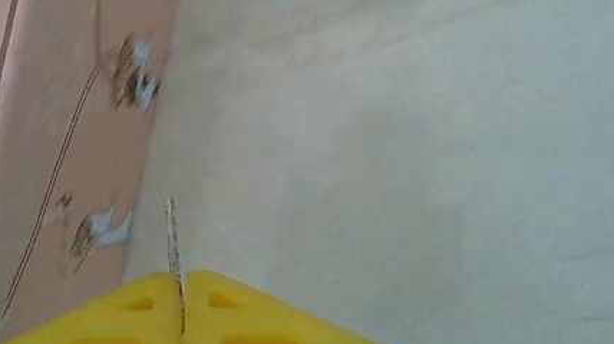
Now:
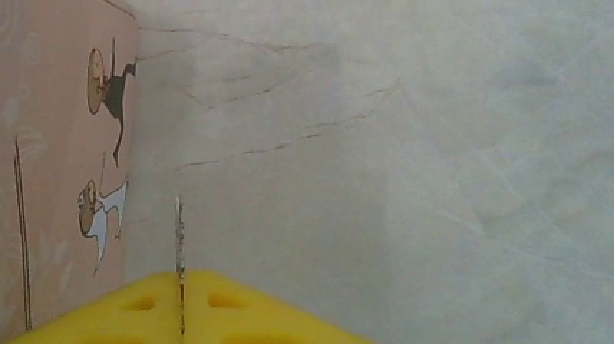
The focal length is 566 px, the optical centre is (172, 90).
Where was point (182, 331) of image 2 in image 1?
on the gripper
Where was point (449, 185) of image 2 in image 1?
out of view
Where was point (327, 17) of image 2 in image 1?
out of view
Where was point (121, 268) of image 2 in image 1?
out of view
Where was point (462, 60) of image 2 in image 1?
out of view
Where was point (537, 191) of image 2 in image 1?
out of view
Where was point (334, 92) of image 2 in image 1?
out of view
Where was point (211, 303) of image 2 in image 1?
on the gripper
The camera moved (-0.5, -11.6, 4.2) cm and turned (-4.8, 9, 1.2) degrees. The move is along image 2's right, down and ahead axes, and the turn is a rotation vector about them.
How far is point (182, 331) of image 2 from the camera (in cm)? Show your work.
Match in image 1: it moves with the camera, so can't triangulate
Estimated depth ≈ 7.1 cm
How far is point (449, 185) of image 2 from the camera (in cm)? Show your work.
Match in image 1: out of view, so can't triangulate
Estimated depth ≈ 13.0 cm
